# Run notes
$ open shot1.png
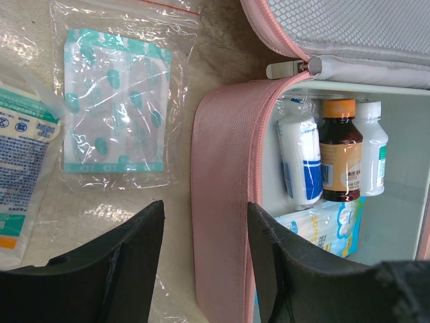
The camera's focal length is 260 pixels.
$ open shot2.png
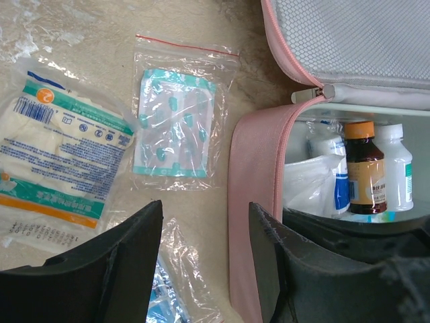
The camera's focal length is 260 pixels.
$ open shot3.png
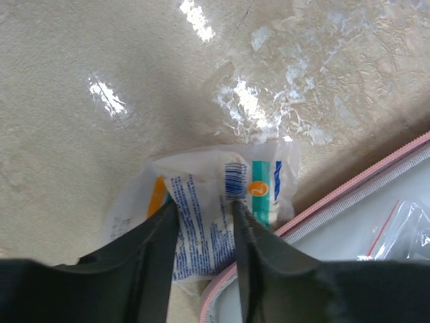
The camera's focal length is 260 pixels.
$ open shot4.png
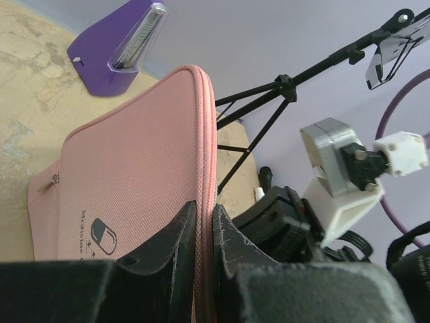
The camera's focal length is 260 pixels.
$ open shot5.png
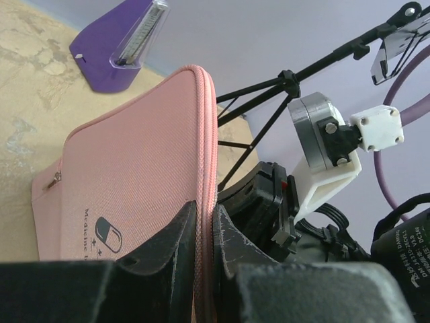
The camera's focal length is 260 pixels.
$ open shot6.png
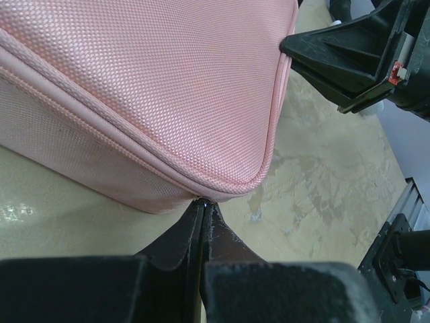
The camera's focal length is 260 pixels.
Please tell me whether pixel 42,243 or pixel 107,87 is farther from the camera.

Pixel 42,243

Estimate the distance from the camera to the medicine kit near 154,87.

~11.1cm

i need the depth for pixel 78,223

~16.1cm

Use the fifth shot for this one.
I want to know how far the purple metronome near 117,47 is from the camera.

~45.3cm

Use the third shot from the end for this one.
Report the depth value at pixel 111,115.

~22.4cm

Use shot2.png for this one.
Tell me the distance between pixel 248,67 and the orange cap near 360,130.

~13.6cm

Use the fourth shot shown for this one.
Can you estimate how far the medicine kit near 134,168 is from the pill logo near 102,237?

~5.4cm

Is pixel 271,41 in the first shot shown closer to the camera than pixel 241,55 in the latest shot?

Yes

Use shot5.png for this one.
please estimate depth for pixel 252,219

~15.7cm

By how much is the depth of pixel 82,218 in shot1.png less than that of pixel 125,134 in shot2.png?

3.2cm

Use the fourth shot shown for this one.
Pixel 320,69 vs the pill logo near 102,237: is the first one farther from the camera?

Yes

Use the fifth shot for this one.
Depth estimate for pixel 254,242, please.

~16.1cm

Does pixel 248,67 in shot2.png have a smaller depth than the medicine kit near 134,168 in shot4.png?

No

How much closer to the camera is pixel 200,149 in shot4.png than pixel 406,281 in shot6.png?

27.8cm

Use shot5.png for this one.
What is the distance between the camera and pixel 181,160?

~15.5cm

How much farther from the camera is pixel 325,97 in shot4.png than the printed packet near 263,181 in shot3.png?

74.3cm

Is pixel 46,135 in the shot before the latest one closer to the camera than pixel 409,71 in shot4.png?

Yes

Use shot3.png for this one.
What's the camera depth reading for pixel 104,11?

~11.7cm

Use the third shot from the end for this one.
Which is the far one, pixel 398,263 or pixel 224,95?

Pixel 224,95

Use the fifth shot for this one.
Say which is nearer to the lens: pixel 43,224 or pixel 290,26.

Pixel 43,224

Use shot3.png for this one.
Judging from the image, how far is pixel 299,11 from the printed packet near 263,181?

~8.8cm

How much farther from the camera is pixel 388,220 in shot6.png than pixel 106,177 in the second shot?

27.7cm

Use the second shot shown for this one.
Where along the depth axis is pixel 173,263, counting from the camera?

~24.1cm

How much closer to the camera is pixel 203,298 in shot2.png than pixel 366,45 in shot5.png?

17.4cm

